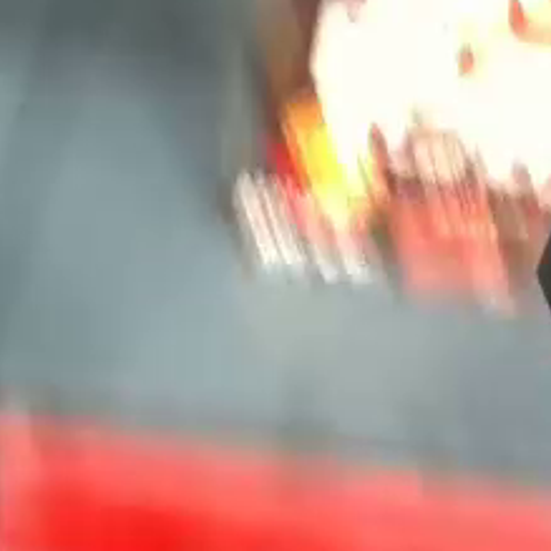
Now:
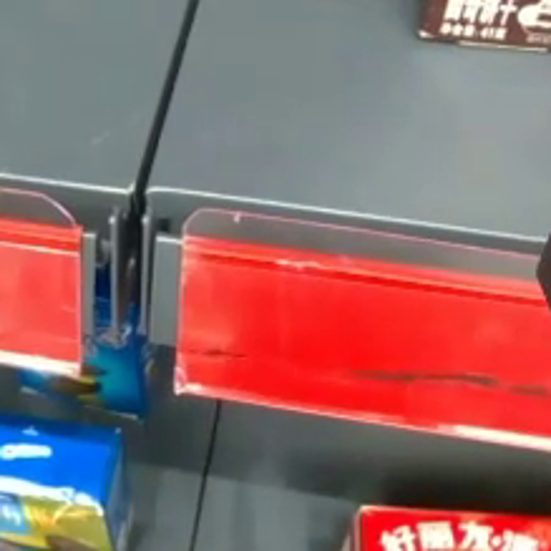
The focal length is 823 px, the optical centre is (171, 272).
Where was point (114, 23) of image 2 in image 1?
out of view
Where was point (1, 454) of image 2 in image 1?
out of view
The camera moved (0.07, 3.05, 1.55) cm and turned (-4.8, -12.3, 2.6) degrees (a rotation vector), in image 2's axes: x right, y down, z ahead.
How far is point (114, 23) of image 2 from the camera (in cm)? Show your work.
In image 1: out of view, so can't triangulate
Depth ≈ 22.2 cm
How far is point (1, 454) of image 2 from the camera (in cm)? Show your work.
In image 1: out of view, so can't triangulate
Depth ≈ 45.7 cm
